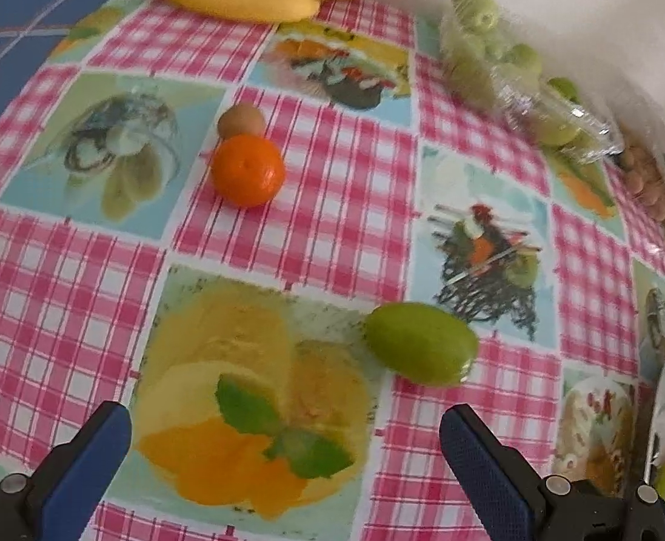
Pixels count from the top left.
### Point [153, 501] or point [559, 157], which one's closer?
point [153, 501]

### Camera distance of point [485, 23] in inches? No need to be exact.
10

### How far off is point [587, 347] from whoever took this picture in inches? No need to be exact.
9

